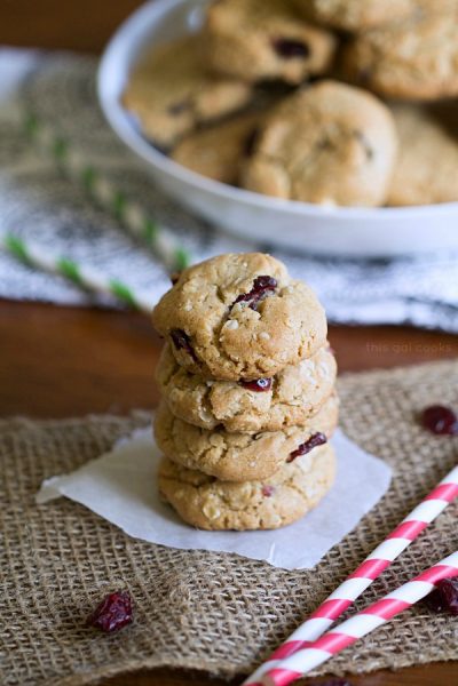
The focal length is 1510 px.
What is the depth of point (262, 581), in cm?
46.2
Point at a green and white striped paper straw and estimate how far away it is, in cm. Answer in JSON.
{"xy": [109, 196], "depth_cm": 66.3}
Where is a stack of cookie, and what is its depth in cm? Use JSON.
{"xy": [243, 395], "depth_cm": 45.3}
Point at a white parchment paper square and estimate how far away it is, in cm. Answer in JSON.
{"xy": [160, 525], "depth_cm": 48.5}
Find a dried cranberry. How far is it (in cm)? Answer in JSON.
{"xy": [112, 612], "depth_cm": 44.8}
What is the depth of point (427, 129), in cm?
62.4
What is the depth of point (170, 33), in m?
0.712
